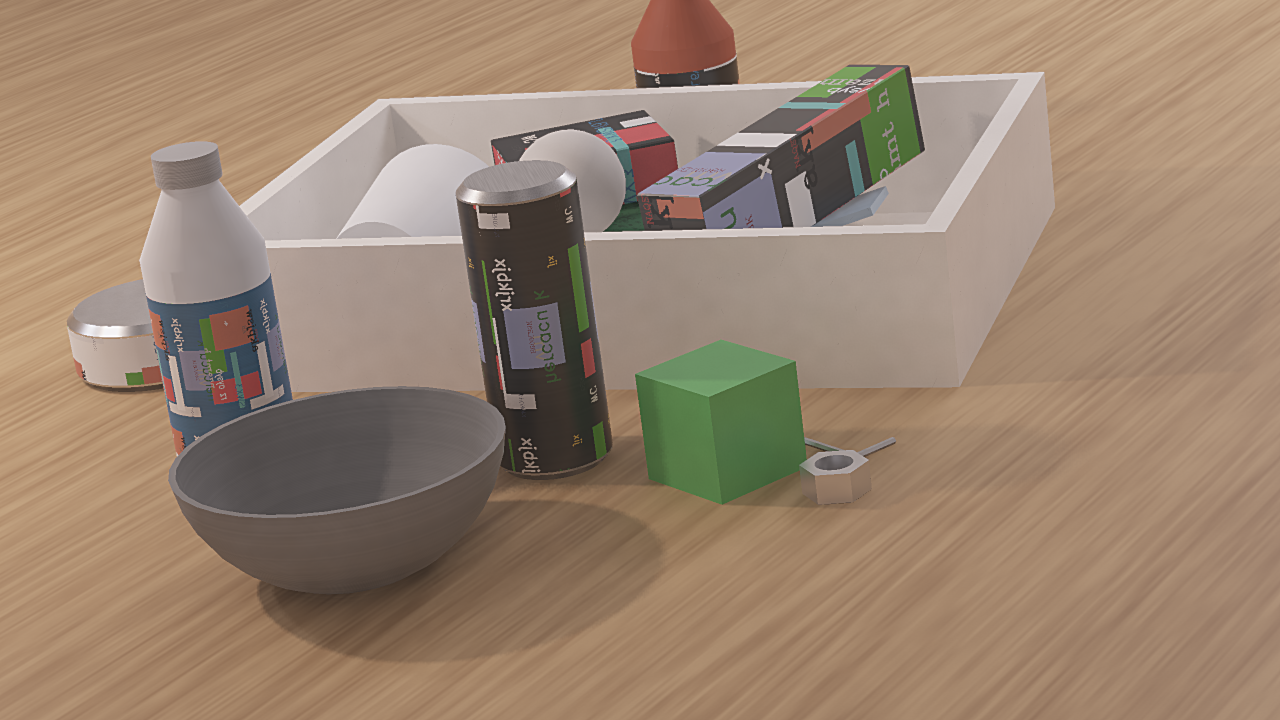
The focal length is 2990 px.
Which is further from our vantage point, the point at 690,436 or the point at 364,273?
the point at 364,273

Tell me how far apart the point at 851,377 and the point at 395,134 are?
1.334ft

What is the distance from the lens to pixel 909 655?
3.652 ft

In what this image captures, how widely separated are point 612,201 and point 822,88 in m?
0.128

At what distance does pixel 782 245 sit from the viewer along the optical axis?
1.365 meters

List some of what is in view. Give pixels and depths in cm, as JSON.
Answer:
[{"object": "nut", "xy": [835, 477], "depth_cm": 125.1}, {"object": "can", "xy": [535, 316], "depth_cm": 129.1}]

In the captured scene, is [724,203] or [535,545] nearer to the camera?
[535,545]

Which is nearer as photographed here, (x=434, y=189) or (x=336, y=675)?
(x=336, y=675)

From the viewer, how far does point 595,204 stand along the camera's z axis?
4.867 ft

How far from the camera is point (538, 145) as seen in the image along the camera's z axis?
1493 millimetres

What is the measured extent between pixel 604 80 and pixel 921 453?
2.365ft

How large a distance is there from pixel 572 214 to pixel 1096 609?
30.1cm

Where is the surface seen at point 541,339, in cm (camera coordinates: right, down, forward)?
(-4.3, -0.9, 129.4)

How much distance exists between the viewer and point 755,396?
127.0cm

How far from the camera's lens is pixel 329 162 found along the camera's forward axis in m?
1.598

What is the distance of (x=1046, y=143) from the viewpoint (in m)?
1.574

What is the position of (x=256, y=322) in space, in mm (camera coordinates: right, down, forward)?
(-172, -17, 1337)

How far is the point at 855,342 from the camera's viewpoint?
4.502 ft
